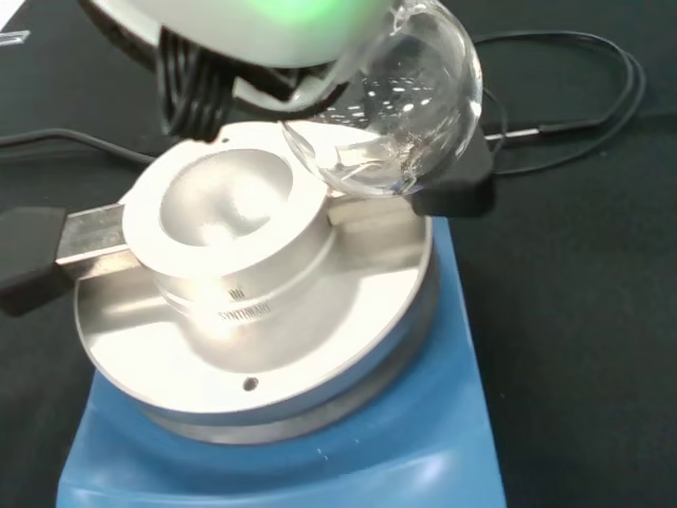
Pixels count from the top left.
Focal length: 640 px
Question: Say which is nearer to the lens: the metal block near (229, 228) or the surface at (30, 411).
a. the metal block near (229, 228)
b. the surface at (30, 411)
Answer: a

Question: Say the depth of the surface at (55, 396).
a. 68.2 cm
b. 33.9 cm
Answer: b

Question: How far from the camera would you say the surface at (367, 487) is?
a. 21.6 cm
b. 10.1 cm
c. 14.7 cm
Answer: a

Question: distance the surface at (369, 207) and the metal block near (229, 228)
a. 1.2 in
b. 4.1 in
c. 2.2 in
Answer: c

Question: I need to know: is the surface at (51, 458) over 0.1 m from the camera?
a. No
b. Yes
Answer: b

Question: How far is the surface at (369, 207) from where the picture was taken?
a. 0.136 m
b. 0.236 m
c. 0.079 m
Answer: b

